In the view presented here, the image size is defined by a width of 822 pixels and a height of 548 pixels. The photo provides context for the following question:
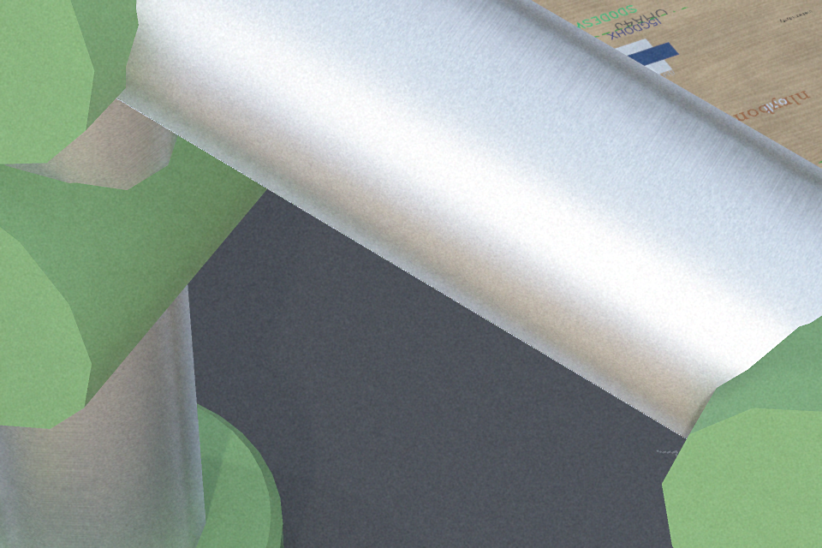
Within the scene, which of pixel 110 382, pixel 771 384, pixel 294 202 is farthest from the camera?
pixel 110 382

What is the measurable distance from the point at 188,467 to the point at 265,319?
0.161 metres

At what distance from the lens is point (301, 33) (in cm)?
54.1

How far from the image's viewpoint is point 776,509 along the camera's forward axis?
1.737 feet

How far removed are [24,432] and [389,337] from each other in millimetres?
228

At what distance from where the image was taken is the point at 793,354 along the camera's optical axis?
1.707 feet

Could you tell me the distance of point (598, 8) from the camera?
2069mm

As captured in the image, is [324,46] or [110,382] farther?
[110,382]

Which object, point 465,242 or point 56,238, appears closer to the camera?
point 465,242

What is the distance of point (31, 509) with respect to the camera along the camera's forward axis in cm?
73.0

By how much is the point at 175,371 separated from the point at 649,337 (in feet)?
0.706

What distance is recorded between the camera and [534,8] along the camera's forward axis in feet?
1.845

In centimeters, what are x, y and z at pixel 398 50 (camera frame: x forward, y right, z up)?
(54.0, -0.3, 5.3)

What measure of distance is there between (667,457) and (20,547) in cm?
25.2

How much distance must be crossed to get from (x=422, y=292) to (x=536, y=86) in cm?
38.0

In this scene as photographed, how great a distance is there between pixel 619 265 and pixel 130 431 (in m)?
0.225

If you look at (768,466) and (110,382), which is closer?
(768,466)

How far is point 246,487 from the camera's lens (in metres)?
0.801

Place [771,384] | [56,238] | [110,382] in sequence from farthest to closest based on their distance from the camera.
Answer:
[110,382], [56,238], [771,384]

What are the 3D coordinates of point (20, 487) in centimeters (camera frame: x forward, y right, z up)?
(72.3, -12.5, -6.8)

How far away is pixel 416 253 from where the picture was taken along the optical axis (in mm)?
555

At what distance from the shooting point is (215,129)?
560mm

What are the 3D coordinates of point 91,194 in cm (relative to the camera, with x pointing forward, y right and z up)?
(62.1, -8.8, 2.2)
